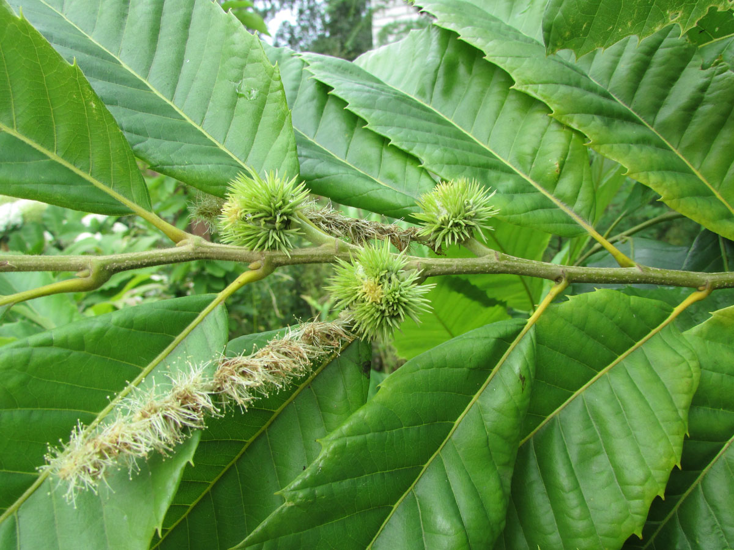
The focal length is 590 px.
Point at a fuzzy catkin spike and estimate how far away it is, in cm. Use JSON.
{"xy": [188, 406], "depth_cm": 16.4}
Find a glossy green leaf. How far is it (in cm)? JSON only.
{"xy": [423, 459], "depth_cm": 17.7}
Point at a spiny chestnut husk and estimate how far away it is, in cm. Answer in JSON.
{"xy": [378, 290], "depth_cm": 17.3}
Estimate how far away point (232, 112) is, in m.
0.21
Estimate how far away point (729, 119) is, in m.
0.21
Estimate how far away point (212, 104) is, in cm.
20.9
